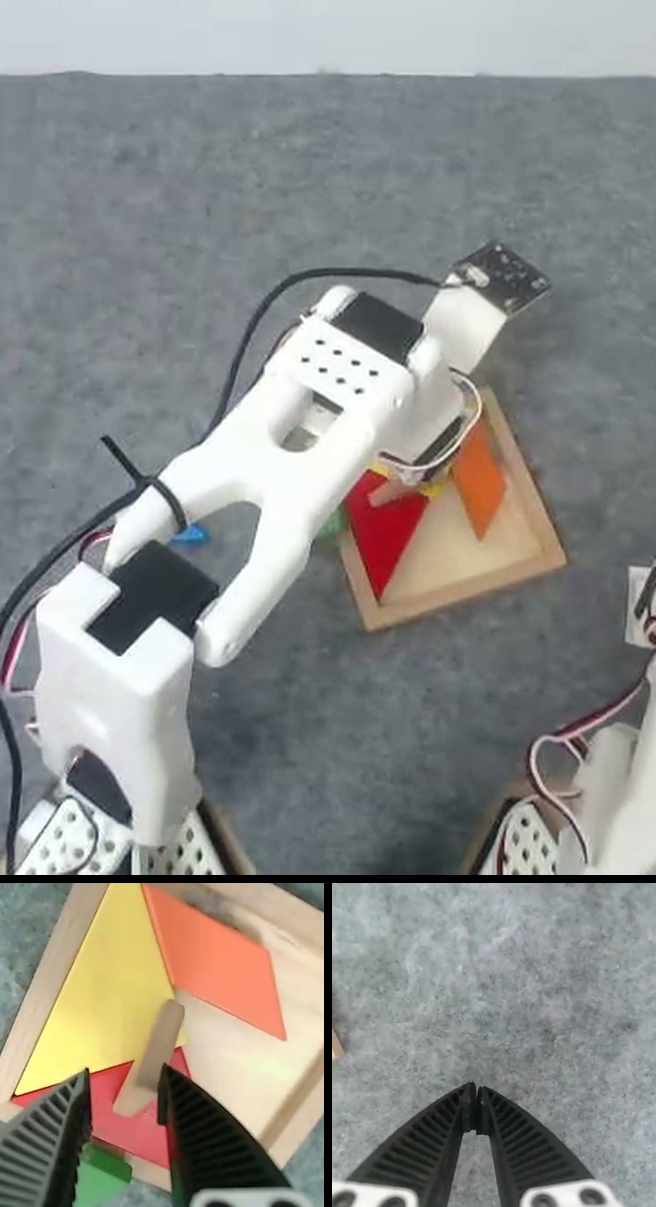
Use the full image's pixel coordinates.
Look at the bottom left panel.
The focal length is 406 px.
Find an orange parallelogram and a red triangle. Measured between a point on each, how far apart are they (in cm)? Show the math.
Orange parallelogram: at (215, 972), depth ~ 12.7 cm
Red triangle: at (144, 1133), depth ~ 14.7 cm
Difference in the image plane ~ 5.9 cm
Depth difference = 14.7 - 12.7 = 2.0 cm
Distance = sqrt(difference in the image plane**2 + depth difference**2) = sqrt(5.9**2 + 2.0**2) = 6.2 cm
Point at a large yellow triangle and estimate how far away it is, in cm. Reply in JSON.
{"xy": [104, 985], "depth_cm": 12.7}
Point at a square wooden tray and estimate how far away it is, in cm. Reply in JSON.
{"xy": [56, 959], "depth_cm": 12.7}
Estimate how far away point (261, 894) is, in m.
0.120
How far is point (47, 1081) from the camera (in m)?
0.140
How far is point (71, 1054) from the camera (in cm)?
13.7
